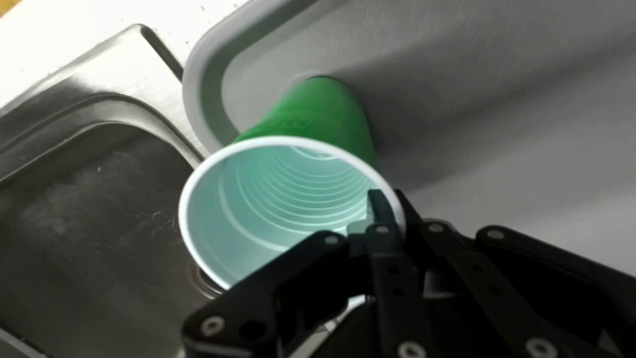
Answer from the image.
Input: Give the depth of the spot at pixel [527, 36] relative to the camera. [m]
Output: Looks like 0.209 metres.
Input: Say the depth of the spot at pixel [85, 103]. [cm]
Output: It's 25.6 centimetres away.
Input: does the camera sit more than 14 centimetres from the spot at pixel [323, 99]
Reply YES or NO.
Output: YES.
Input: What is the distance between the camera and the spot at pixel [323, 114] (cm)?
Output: Roughly 15.8 centimetres.
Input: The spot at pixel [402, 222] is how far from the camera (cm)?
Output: 13.6 centimetres from the camera.
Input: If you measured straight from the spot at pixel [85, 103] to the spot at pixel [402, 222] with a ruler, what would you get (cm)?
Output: Around 24.0 centimetres, point to point.
